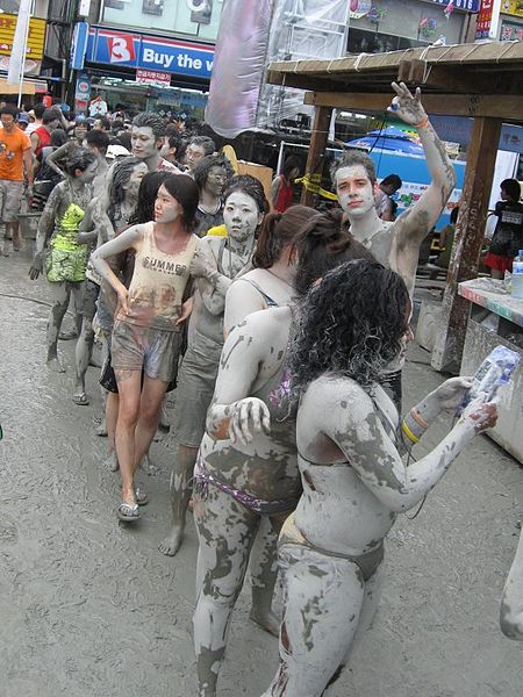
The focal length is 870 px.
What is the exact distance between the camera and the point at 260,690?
326cm

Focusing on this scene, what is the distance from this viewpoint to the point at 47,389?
643cm

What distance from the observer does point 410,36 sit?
26.8 meters

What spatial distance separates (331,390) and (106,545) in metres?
2.33

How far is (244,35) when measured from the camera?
13000 millimetres

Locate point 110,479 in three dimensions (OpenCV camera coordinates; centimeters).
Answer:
(-87, 75, 505)

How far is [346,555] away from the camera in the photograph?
94.8 inches

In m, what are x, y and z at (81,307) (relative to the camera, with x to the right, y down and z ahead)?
(-1.35, -0.31, 6.55)

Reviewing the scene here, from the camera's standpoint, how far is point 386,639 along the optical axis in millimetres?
3707

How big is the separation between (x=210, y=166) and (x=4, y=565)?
2.45 metres

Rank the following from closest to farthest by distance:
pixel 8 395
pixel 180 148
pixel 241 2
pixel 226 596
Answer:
pixel 226 596 < pixel 8 395 < pixel 180 148 < pixel 241 2

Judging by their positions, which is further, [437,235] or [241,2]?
[437,235]

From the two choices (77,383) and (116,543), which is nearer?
(116,543)

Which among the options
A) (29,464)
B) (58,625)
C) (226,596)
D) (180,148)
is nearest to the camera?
(226,596)

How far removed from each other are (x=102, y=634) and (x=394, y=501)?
5.63 ft

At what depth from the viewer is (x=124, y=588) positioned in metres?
3.86

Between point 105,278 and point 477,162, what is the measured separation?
453 cm

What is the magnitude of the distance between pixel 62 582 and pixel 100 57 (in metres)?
26.6

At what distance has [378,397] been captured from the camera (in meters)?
2.39

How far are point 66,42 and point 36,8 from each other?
1.57m

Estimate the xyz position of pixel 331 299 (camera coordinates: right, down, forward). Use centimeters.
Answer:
(19, -13, 231)

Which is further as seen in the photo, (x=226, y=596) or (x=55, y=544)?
(x=55, y=544)

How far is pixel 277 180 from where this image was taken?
1222cm
